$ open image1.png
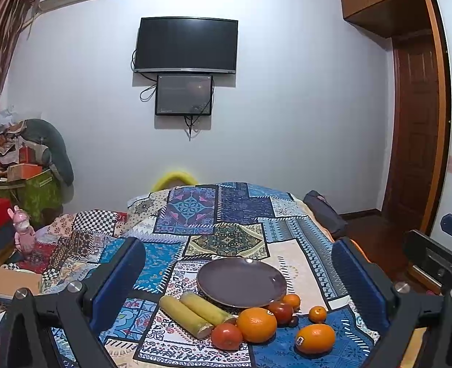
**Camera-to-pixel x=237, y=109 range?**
1.606 m.

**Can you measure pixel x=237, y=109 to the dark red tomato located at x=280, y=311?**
1.481 m.

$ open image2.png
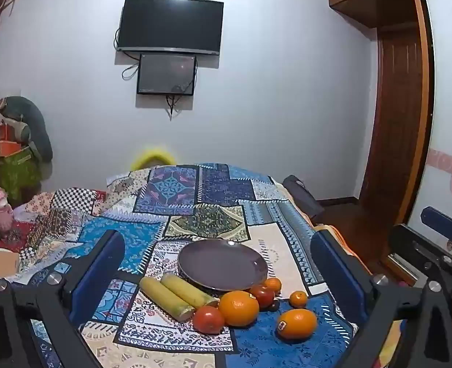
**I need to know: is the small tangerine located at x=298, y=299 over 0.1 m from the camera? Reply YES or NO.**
YES.

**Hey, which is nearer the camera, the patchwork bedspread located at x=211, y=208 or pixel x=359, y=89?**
The patchwork bedspread located at x=211, y=208.

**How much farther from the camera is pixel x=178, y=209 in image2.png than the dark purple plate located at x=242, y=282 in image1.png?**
0.252 m.

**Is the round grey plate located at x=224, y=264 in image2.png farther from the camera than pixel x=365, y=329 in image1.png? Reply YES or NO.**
YES.

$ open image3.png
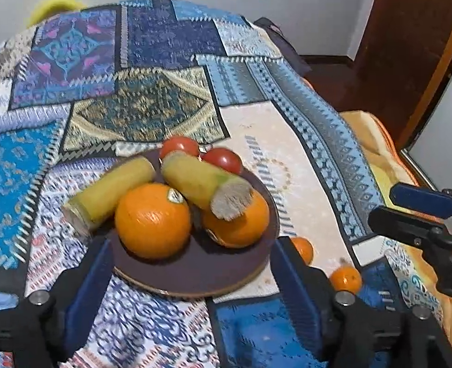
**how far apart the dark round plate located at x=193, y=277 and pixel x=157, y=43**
0.457 m.

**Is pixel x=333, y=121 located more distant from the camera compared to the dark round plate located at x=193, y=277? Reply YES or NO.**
YES.

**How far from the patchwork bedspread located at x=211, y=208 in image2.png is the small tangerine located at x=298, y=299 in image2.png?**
0.434 m.

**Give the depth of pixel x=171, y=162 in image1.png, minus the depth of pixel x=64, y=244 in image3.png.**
1.386 m.

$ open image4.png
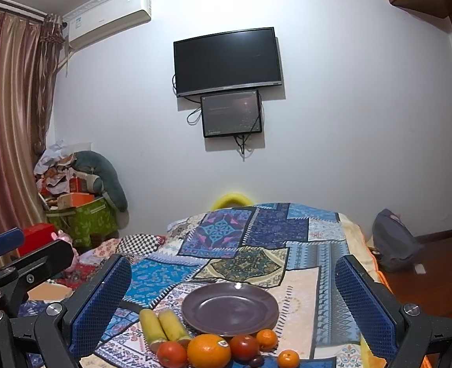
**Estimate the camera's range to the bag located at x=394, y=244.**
1.321 m.

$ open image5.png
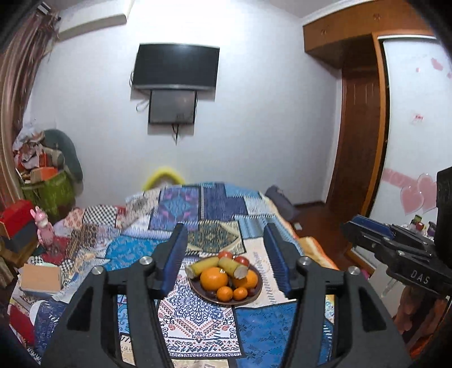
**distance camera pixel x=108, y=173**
1.338 m.

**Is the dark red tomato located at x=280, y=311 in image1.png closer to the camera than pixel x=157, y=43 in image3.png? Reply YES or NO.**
YES.

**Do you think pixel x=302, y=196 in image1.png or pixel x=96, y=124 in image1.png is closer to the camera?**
Pixel x=96, y=124 in image1.png.

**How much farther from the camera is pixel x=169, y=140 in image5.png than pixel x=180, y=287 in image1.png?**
1.000 m.

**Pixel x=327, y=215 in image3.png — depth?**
0.321 m.

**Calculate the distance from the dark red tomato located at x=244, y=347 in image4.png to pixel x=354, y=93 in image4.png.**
1.690 m.

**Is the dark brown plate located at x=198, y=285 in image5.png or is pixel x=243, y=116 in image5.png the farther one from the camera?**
Pixel x=243, y=116 in image5.png.

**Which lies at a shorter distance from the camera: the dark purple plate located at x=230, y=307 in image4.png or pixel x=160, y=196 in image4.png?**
The dark purple plate located at x=230, y=307 in image4.png.

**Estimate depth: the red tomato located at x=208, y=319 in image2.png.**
0.289 m.

